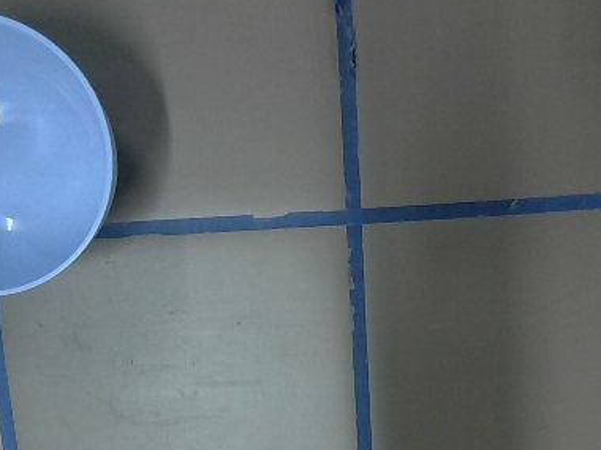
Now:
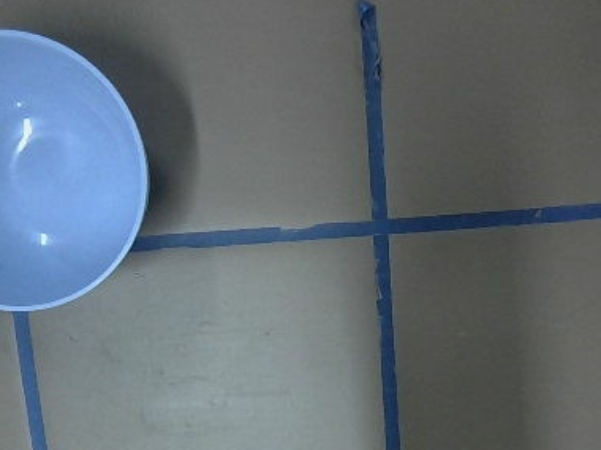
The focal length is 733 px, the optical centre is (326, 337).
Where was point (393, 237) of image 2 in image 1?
[366, 227]
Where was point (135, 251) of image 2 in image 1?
[105, 238]
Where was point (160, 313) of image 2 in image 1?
[130, 301]
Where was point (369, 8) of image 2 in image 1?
out of view
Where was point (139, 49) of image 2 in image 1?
[110, 32]
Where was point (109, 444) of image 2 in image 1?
[79, 432]
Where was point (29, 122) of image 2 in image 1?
out of view
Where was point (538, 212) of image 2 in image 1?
[513, 204]
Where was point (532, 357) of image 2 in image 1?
[505, 350]
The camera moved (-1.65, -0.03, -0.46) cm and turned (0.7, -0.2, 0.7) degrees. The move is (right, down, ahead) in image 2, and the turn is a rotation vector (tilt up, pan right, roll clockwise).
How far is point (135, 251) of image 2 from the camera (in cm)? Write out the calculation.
In image 1: (105, 238)
Lens distortion: small
With the camera's turn undone = (105, 238) rotated by (-0.7, 0.2, -0.7) degrees = (107, 250)
Parallax in x = 107 - 135 = -28 px
Pixels from centre = 107 - 326 = -219 px
Depth = (focal length × move right - pixels from centre × move ahead) / parallax = (733 × (-1.65) - (-219) × (-0.46)) / (-28) = (-1209.45 - 100.74) / (-28) = -1310.19 / (-28) = 46.8 cm
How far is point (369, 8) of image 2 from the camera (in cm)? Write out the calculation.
In image 1: out of view, so can't triangulate
Estimated depth ≈ 44.8 cm
